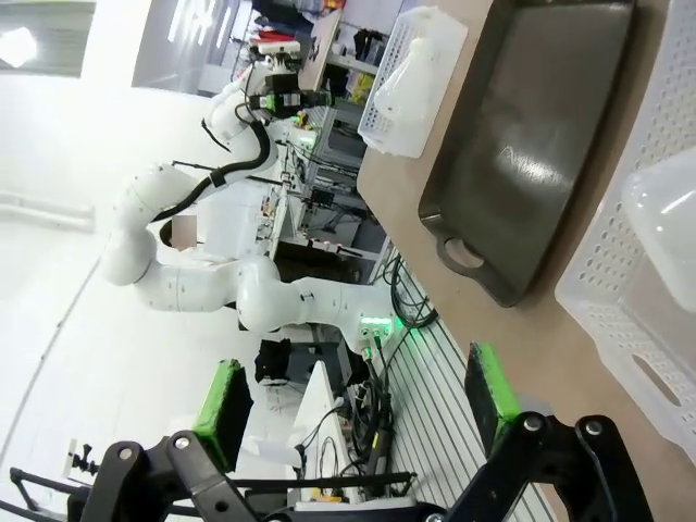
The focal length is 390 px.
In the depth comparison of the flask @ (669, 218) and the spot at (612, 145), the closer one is the flask @ (669, 218).
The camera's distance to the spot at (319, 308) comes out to 3.1 feet.
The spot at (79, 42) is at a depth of 9.8 feet.
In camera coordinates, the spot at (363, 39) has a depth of 11.9 feet.
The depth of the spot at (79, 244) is 13.1 feet.
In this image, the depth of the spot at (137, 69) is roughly 11.9 feet.
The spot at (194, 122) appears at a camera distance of 12.9 feet.
